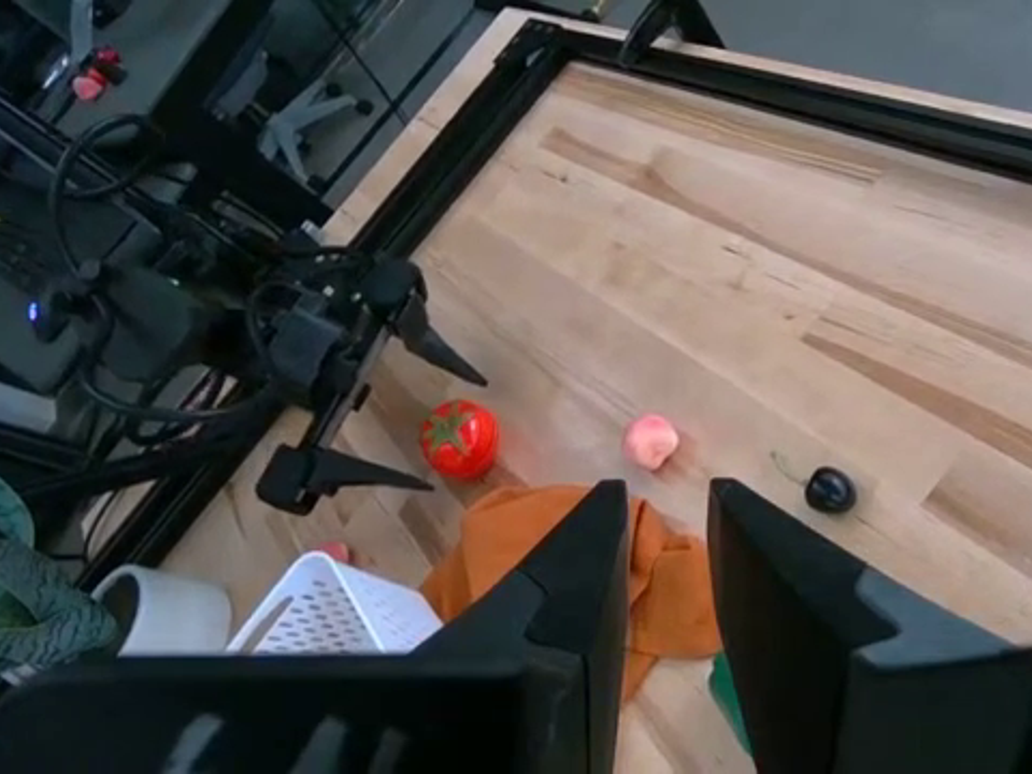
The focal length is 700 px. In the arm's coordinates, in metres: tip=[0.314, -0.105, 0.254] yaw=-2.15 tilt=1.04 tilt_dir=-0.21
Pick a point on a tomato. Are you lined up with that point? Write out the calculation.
Tomato: at (459, 433)
Where the gripper would land if lowered vertically: (955, 714)
Error right in the picture ≈ -0.259 m
Error up in the picture ≈ 0.186 m
Picture right, in the arm's axes = (cos(yaw), sin(yaw)) = (cos(-2.15), sin(-2.15)) = (-0.547, -0.837)
Picture up, in the arm's axes = (-sin(yaw), cos(yaw)) = (0.837, -0.547)
Move = error right × picture right + error up × picture up = -0.259 × (-0.547, -0.837) + 0.186 × (0.837, -0.547) = (0.297, 0.115) m
Goal = tip + move = (0.314, -0.105) + (0.297, 0.115) = (0.611, 0.010) m
Distance to move = √(0.297² + 0.115²) = 0.318 m
Lined up (within 0.02 m)? 0.318 ≥ 0.02, so no
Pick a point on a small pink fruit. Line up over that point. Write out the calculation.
Small pink fruit: at (650, 437)
Where the gripper would land if lowered vertically: (955, 714)
Error right in the picture ≈ -0.127 m
Error up in the picture ≈ 0.158 m
Picture right, in the arm's axes = (cos(yaw), sin(yaw)) = (cos(-2.15), sin(-2.15)) = (-0.547, -0.837)
Picture up, in the arm's axes = (-sin(yaw), cos(yaw)) = (0.837, -0.547)
Move = error right × picture right + error up × picture up = -0.127 × (-0.547, -0.837) + 0.158 × (0.837, -0.547) = (0.202, 0.020) m
Goal = tip + move = (0.314, -0.105) + (0.202, 0.020) = (0.516, -0.085) m
Distance to move = √(0.202² + 0.020²) = 0.203 m
Lined up already (within 0.02 m)? 0.203 ≥ 0.02, so no
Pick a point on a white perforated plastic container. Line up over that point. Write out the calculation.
White perforated plastic container: at (317, 594)
Where the gripper would land if lowered vertically: (955, 714)
Error right in the picture ≈ -0.331 m
Error up in the picture ≈ 0.080 m
Picture right, in the arm's axes = (cos(yaw), sin(yaw)) = (cos(-2.15), sin(-2.15)) = (-0.547, -0.837)
Picture up, in the arm's axes = (-sin(yaw), cos(yaw)) = (0.837, -0.547)
Move = error right × picture right + error up × picture up = -0.331 × (-0.547, -0.837) + 0.080 × (0.837, -0.547) = (0.248, 0.233) m
Goal = tip + move = (0.314, -0.105) + (0.248, 0.233) = (0.562, 0.128) m
Distance to move = √(0.248² + 0.233²) = 0.340 m
Lined up already (within 0.02 m)? 0.340 ≥ 0.02, so no
